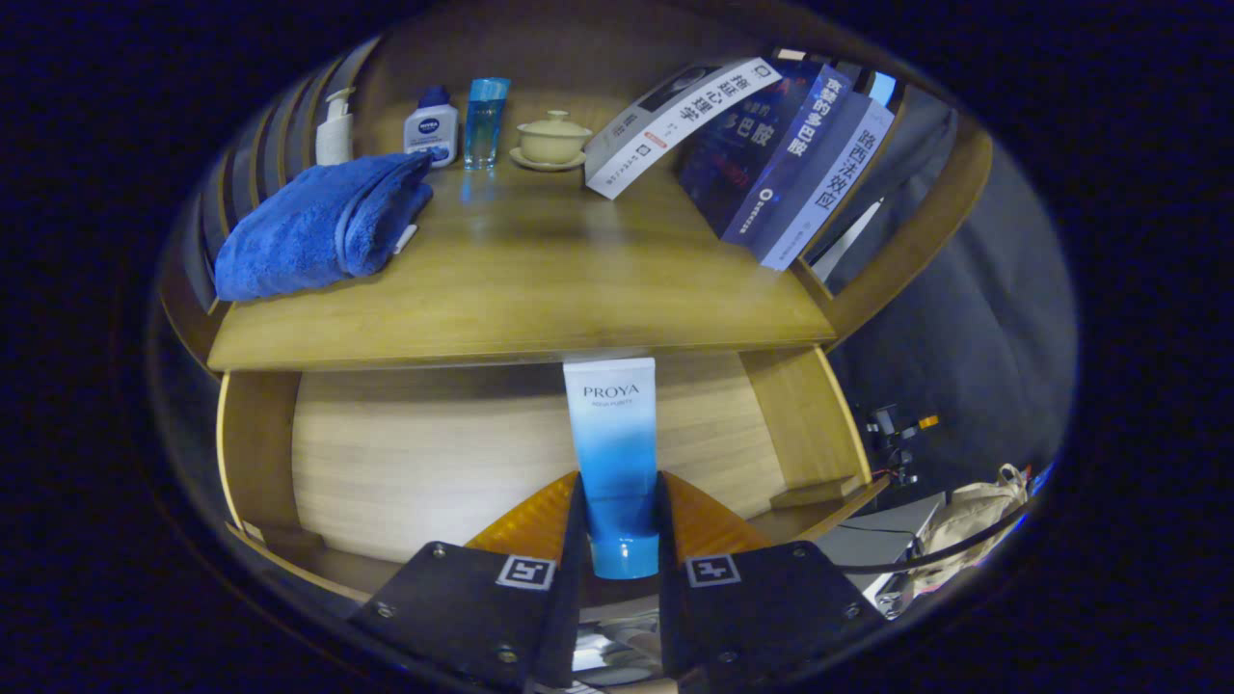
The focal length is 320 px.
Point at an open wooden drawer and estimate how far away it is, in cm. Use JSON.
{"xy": [415, 453], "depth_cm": 19.2}
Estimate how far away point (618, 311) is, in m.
0.186
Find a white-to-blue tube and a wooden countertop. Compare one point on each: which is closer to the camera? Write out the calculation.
White-to-blue tube: at (613, 453), depth ~ 13.3 cm
Wooden countertop: at (540, 289), depth ~ 18.1 cm
Depths: 13.3 < 18.1
Closer: white-to-blue tube
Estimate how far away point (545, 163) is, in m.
0.262
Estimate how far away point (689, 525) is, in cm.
9.2
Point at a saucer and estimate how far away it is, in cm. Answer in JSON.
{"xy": [548, 167], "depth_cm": 26.7}
